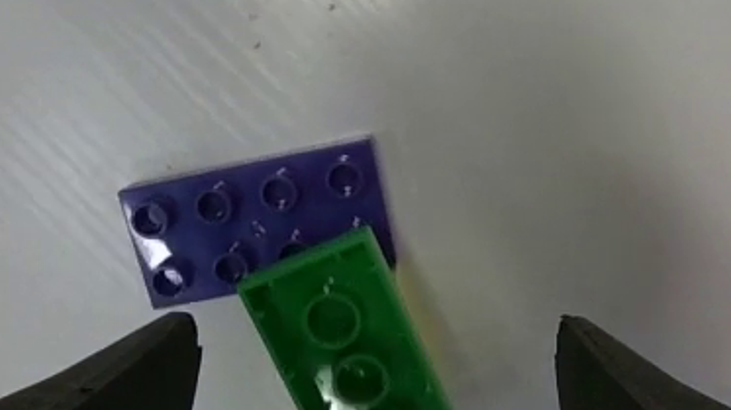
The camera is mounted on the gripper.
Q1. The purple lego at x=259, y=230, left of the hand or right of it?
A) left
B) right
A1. A

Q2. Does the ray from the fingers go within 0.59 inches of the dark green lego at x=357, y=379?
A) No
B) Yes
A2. A

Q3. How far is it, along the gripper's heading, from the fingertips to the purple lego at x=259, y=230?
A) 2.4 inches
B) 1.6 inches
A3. B

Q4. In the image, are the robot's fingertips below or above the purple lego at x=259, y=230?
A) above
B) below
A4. B

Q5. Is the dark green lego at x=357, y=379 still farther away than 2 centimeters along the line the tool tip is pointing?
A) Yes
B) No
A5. B

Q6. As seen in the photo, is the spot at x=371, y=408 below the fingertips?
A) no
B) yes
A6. B

